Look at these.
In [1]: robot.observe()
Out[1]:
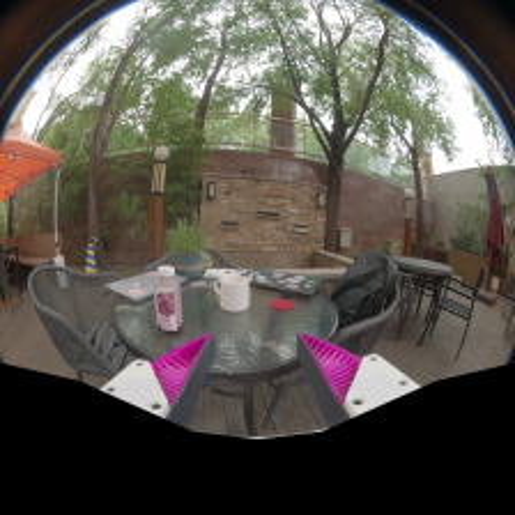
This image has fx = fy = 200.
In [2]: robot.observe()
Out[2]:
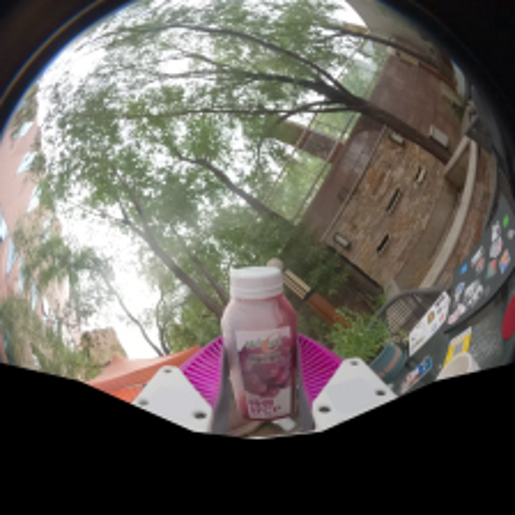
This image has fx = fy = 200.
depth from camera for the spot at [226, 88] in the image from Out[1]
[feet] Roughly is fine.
Around 10 feet
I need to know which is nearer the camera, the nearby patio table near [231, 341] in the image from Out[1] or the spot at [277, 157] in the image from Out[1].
The nearby patio table near [231, 341] in the image from Out[1]
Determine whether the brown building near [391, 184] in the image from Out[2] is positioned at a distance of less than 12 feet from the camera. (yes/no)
Yes
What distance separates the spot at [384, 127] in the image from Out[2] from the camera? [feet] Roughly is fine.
Around 8 feet
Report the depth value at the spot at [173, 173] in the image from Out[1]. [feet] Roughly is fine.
Around 9 feet
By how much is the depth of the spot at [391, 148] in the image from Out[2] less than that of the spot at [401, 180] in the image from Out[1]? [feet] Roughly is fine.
6 feet
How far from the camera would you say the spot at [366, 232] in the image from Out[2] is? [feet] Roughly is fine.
Around 9 feet
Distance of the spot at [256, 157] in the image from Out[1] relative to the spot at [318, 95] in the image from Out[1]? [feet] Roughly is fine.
Around 7 feet
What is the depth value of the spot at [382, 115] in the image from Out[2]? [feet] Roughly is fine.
Around 8 feet
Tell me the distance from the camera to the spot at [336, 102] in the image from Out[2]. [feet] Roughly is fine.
Around 9 feet
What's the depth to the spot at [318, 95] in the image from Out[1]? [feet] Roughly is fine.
Around 10 feet
